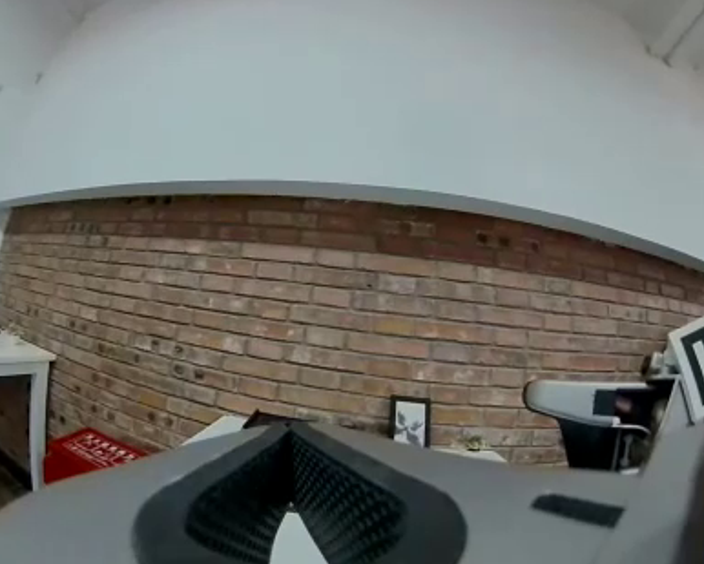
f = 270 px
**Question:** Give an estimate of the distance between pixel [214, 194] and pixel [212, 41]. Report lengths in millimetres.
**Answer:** 725

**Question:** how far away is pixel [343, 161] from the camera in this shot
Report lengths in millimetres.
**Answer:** 717

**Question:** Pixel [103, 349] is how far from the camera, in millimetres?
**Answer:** 703

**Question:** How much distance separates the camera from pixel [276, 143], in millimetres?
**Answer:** 720

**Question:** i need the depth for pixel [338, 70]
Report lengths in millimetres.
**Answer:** 780

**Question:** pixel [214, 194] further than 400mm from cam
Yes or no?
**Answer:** yes

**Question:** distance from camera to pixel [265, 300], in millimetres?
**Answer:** 776

